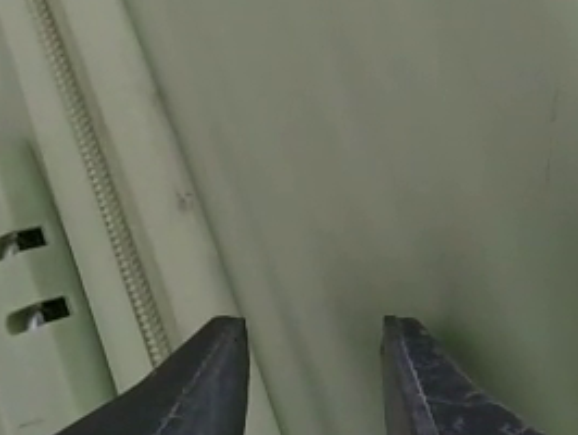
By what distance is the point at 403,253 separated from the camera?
0.149 m

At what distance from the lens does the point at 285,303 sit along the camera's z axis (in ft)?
0.536

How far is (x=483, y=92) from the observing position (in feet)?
0.457

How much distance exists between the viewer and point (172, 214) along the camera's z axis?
0.175 m

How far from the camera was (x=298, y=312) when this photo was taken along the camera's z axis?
0.531 ft

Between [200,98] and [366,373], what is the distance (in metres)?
0.065

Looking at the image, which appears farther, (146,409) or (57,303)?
(57,303)

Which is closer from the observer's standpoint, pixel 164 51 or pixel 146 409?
pixel 146 409

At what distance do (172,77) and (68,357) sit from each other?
0.218ft

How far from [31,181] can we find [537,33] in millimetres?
122

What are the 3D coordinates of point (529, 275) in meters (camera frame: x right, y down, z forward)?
(0.040, 0.010, 0.138)

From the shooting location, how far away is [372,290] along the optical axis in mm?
153

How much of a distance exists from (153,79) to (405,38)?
0.060 meters

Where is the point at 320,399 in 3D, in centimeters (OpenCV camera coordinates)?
(0.6, 3.5, 16.0)

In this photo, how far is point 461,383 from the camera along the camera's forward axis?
0.104 metres

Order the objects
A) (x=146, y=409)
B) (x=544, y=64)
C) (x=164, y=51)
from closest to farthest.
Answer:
(x=146, y=409)
(x=544, y=64)
(x=164, y=51)

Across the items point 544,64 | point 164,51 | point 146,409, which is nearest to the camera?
point 146,409

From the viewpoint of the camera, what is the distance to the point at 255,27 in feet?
0.540

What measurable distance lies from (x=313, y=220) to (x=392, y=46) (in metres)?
0.036

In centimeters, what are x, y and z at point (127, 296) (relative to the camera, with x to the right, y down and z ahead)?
(-3.5, 1.7, 18.3)

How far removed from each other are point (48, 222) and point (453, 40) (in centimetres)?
10.5

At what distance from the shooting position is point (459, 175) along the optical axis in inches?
5.60

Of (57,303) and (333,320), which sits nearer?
(333,320)
